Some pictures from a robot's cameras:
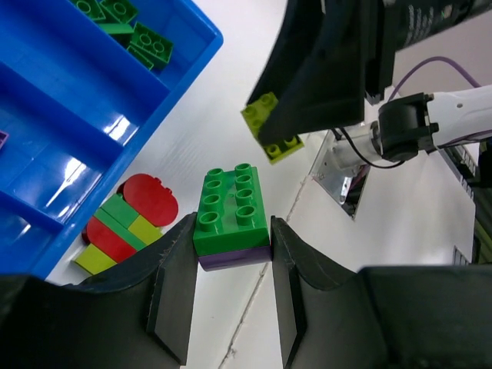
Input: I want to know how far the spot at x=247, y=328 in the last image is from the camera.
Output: 14.8 inches.
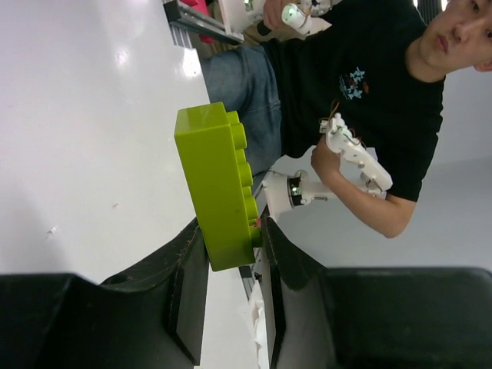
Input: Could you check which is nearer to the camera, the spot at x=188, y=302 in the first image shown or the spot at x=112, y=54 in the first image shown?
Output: The spot at x=188, y=302 in the first image shown.
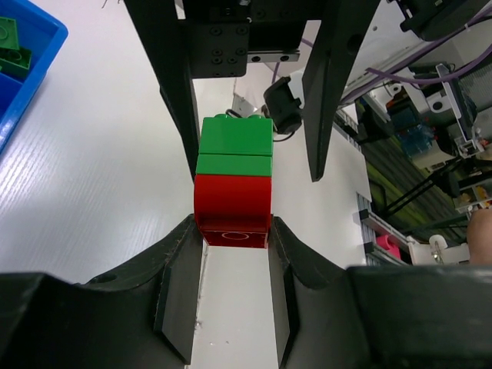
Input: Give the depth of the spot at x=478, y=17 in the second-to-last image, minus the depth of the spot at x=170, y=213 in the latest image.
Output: 7.3 inches.
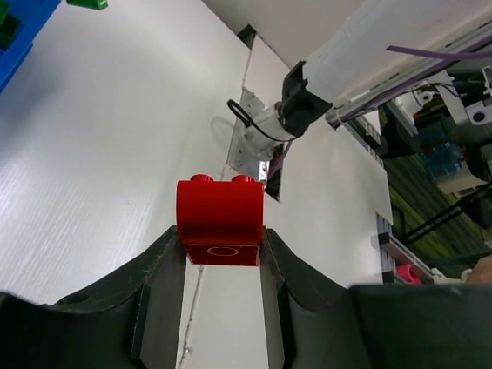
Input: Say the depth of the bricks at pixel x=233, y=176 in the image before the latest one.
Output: 4.9 inches.
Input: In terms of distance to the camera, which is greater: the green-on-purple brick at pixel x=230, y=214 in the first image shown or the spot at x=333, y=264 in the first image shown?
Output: The green-on-purple brick at pixel x=230, y=214 in the first image shown.
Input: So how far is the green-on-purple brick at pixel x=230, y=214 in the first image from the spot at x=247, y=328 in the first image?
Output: 11.5 inches.
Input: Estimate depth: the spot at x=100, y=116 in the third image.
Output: 17.0 inches.
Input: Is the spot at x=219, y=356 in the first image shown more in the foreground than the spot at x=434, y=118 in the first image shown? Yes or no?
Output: Yes.
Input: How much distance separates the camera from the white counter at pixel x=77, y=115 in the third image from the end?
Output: 11.8 inches.
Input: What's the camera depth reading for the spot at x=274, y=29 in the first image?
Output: 20.6 inches.
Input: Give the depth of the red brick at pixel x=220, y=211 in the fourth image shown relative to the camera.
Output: 4.9 inches.
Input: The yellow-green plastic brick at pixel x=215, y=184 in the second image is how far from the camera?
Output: 4.4 inches.
